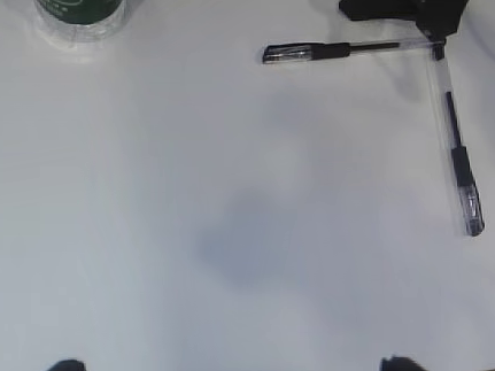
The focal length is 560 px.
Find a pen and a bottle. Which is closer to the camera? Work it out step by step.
Pen: pixel (459, 156), depth ≈ 42.7 cm
Bottle: pixel (77, 16), depth ≈ 35.3 cm
Compare the depths: 35.3 < 42.7
Closer to the camera: bottle
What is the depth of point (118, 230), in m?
0.37
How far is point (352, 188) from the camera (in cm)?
40.8
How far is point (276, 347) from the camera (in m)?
0.38
